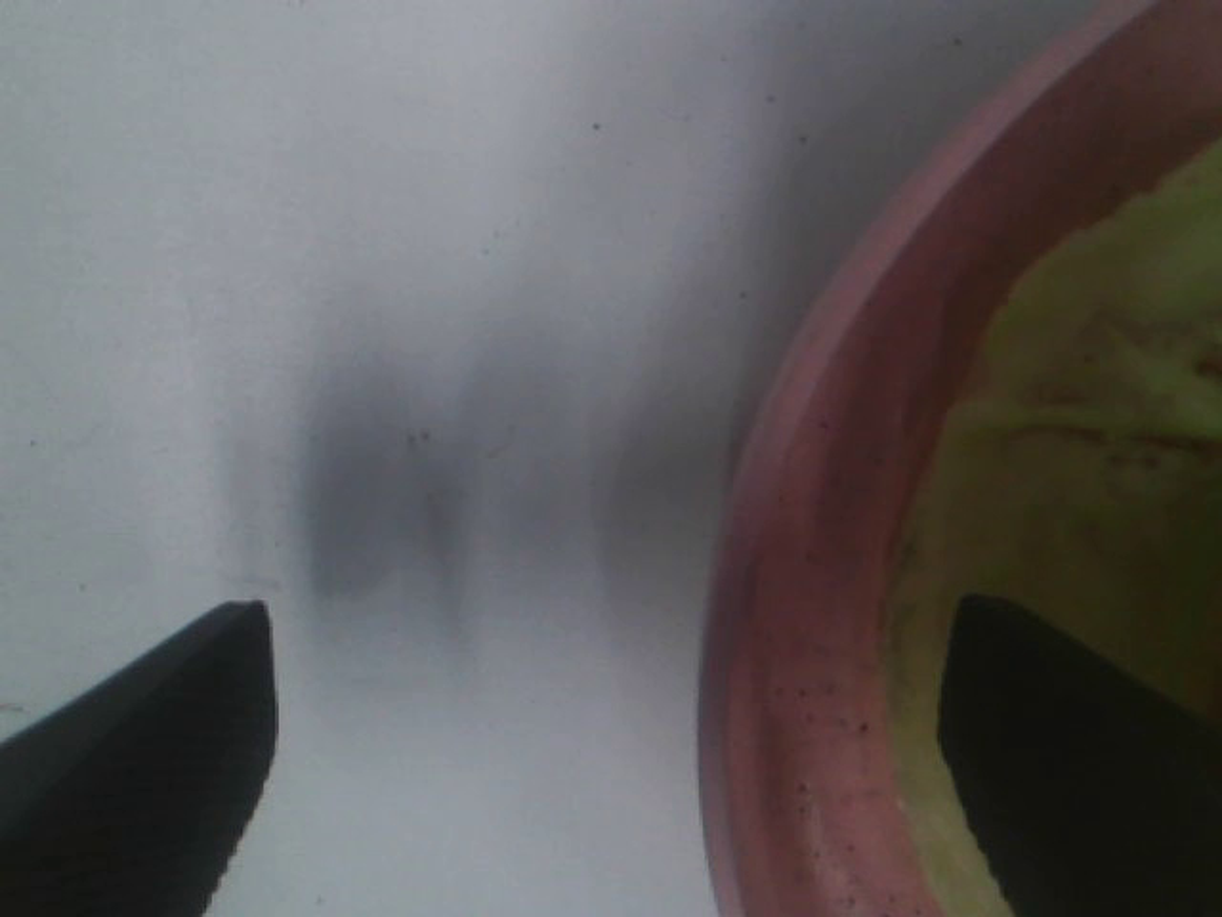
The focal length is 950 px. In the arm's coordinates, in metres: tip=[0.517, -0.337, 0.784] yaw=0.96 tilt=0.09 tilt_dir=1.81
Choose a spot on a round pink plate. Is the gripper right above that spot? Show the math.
Round pink plate: pixel (802, 575)
Spot straight below the gripper: (601, 605)
Error right in the image ≈ 0.026 m
Error up in the image ≈ 0.010 m
Image right, in the arm's axes = (cos(yaw), sin(yaw)) = (cos(0.96), sin(0.96)) = (0.574, 0.819)
Image up, in the arm's axes = (-sin(yaw), cos(yaw)) = (-0.819, 0.574)
Move = error right × image right + error up × image up = 0.026 × (0.574, 0.819) + 0.010 × (-0.819, 0.574) = (0.007, 0.027) m
Target = tip + move = (0.517, -0.337) + (0.007, 0.027) = (0.524, -0.310) m
Length of the move = √(0.007² + 0.027²) = 0.028 m
Lined up (within 0.02 m)? 0.028 ≥ 0.02, so no
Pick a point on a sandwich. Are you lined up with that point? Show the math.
Sandwich: pixel (1081, 440)
Spot straight below the gripper: (601, 605)
Error right in the image ≈ 0.058 m
Error up in the image ≈ 0.029 m
Image right, in the arm's axes = (cos(yaw), sin(yaw)) = (cos(0.96), sin(0.96)) = (0.574, 0.819)
Image up, in the arm's axes = (-sin(yaw), cos(yaw)) = (-0.819, 0.574)
Move = error right × image right + error up × image up = 0.058 × (0.574, 0.819) + 0.029 × (-0.819, 0.574) = (0.010, 0.064) m
Target = tip + move = (0.517, -0.337) + (0.010, 0.064) = (0.527, -0.273) m
Length of the move = √(0.010² + 0.064²) = 0.065 m
Lined up (within 0.02 m)? 0.065 ≥ 0.02, so no
